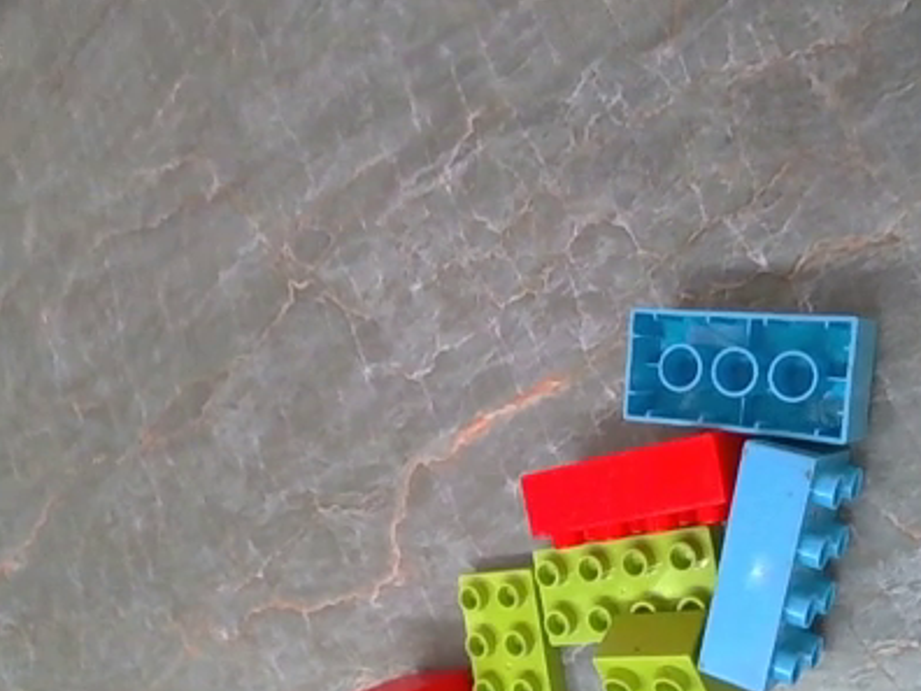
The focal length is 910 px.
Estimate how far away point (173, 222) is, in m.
0.407
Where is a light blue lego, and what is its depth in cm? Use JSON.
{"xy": [745, 373], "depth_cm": 24.5}
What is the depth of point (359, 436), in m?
0.351
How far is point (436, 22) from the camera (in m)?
0.318
